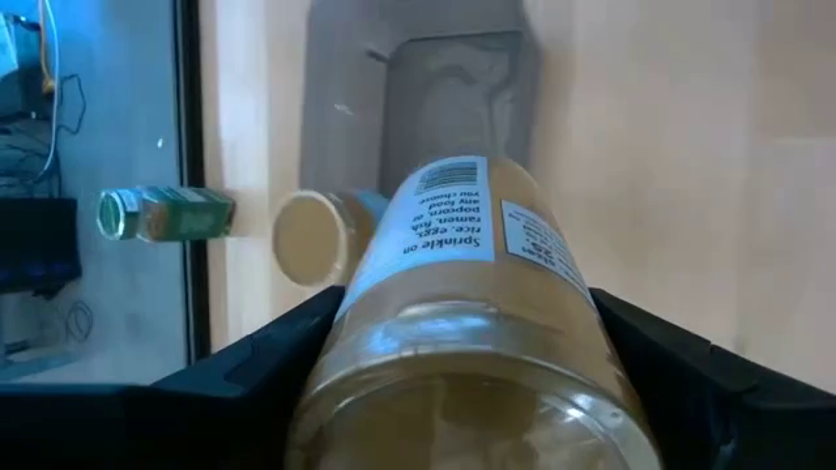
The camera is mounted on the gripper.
Tell the distance of the fingers tips to the tan-lidded spice jar @ (x=468, y=379). Tell me briefly. Answer: The straight-line distance between the gripper tips and the tan-lidded spice jar @ (x=468, y=379) is 4.9 cm.
